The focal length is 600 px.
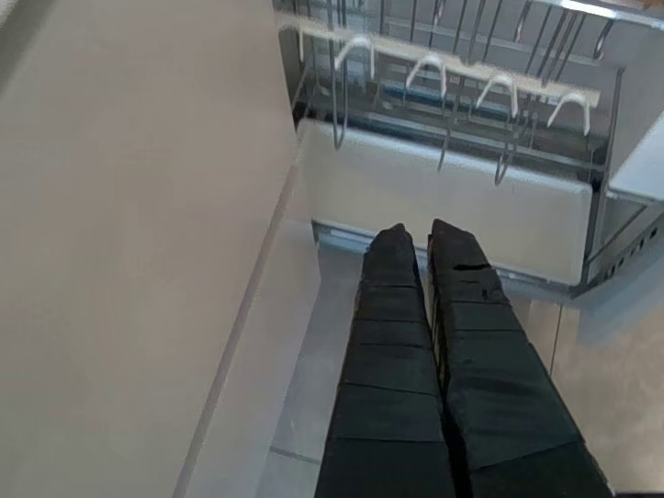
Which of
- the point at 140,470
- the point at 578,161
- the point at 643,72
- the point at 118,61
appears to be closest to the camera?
the point at 118,61

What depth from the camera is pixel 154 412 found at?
0.332 m

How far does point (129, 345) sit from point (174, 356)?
6.0 cm

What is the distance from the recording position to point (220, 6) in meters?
0.312

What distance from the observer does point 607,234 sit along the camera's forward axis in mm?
705

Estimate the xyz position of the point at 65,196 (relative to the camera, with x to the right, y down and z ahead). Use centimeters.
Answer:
(-9.2, -1.8, 21.3)

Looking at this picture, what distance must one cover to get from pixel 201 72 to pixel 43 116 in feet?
0.405

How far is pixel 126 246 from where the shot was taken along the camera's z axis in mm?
264

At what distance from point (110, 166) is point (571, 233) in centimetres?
66.3

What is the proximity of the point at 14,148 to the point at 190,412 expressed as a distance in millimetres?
250

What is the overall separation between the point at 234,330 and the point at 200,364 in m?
0.071

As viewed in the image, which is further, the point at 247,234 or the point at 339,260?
the point at 339,260

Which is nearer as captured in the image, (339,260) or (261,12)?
(261,12)

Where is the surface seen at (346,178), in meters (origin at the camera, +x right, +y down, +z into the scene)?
(0.018, -0.093, 0.810)

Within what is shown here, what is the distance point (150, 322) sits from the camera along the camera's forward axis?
30.3cm

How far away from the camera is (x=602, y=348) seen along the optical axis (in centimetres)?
88.7

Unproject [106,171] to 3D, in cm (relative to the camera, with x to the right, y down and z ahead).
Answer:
(-8.7, -2.9, 23.5)

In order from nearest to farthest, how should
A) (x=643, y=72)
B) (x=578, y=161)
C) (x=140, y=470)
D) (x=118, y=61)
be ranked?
(x=118, y=61), (x=140, y=470), (x=643, y=72), (x=578, y=161)

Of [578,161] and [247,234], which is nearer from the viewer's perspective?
[247,234]

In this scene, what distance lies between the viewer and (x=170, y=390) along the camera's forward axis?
350 millimetres

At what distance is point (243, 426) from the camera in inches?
22.19

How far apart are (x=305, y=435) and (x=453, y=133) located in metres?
0.474

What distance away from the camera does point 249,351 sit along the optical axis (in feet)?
1.721
